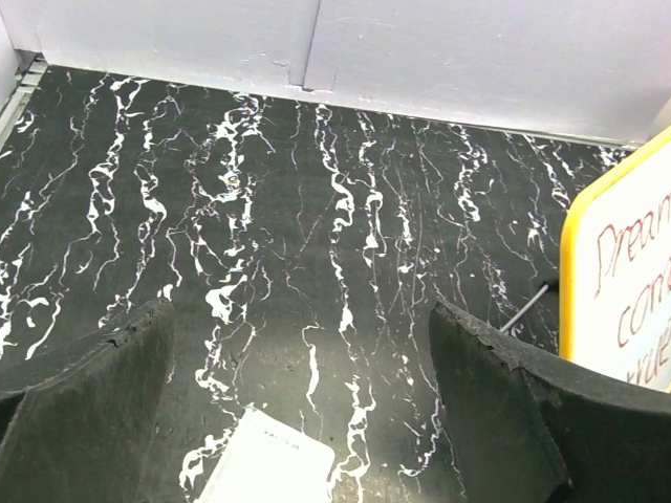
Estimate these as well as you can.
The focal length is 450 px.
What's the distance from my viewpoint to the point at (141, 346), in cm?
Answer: Around 11.3 cm
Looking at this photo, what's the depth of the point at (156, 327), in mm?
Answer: Around 125 mm
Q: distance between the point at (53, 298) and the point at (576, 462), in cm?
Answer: Around 43.3 cm
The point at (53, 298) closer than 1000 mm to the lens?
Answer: Yes
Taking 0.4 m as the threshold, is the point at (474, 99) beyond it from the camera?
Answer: Yes
